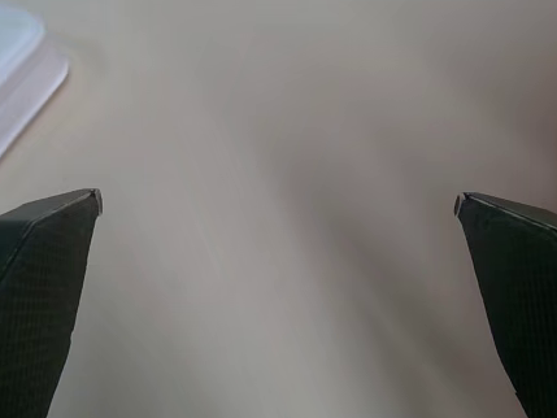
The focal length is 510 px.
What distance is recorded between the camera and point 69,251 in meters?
0.08

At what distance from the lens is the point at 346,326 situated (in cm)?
14.0

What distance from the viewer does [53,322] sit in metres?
0.08

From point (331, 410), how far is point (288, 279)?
37 mm

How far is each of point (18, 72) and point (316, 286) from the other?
124 millimetres

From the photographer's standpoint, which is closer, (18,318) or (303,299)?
(18,318)

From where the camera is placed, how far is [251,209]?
16.4cm

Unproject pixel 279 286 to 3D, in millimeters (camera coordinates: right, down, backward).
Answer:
(0, 22, -150)

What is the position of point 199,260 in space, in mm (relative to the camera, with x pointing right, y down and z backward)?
(-24, 15, -154)

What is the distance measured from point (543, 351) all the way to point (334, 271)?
7.7 centimetres

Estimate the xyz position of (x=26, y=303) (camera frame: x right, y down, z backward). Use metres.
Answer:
(-0.033, 0.013, -0.067)

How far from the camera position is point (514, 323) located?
82 mm

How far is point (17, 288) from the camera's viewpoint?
64mm

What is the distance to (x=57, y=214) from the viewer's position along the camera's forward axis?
0.08 m

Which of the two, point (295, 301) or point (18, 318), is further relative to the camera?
point (295, 301)

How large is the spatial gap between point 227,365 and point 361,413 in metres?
0.04

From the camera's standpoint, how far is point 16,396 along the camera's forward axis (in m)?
0.06

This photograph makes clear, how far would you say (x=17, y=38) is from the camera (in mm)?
168

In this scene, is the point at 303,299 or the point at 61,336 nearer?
the point at 61,336

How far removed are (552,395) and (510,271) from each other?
19mm
